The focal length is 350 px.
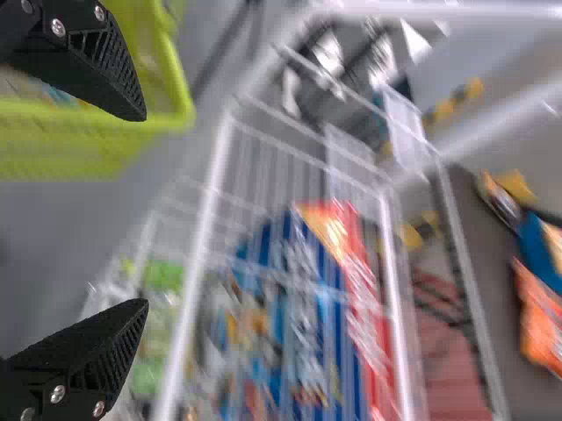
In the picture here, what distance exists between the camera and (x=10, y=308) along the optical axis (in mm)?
940

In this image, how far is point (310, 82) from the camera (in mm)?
2245

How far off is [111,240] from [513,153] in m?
1.561

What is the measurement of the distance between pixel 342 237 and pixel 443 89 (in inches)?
70.85

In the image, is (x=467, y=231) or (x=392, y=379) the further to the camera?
(x=467, y=231)

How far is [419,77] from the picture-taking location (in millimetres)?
2067

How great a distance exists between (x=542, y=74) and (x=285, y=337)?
1704mm

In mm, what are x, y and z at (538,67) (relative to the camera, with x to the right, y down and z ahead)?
(1104, -618, 1492)

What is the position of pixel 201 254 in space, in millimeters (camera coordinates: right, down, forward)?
(-71, 40, 297)

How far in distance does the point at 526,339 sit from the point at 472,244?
27.5cm

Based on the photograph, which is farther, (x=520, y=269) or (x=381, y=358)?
(x=520, y=269)

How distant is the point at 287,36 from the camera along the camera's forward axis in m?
0.308

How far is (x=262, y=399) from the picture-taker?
37.5cm

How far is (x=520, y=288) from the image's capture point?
1012 mm

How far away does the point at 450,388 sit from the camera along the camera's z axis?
1.848m

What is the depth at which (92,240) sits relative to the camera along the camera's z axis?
113.0 centimetres

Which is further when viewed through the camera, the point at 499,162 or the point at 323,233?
the point at 499,162

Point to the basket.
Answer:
[97, 145]
